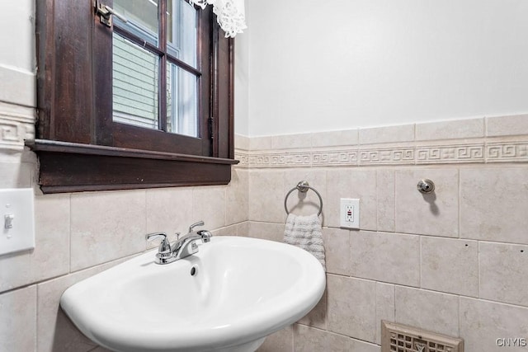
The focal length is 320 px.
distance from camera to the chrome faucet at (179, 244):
86.6cm
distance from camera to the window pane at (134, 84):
90.7cm
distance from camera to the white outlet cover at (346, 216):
114.3cm
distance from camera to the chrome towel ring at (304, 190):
121.7cm
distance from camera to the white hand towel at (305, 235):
114.9cm
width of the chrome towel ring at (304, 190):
14.0cm
